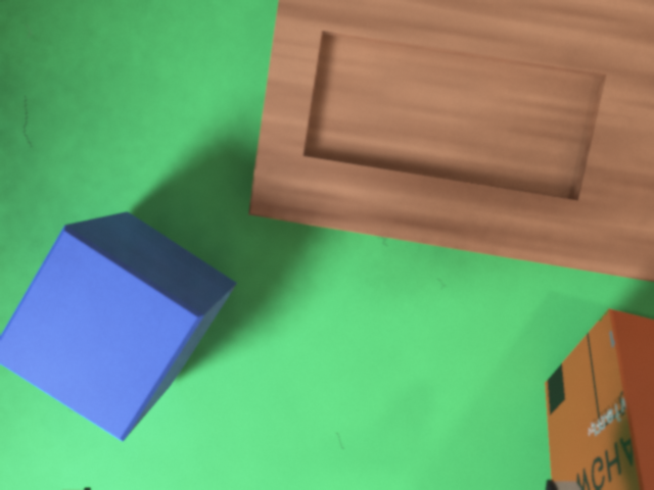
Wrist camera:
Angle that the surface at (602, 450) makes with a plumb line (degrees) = 0
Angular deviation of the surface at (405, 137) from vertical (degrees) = 90
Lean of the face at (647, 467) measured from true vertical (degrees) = 38
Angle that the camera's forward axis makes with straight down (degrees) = 9
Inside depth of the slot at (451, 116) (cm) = 0.4
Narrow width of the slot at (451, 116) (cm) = 3.1
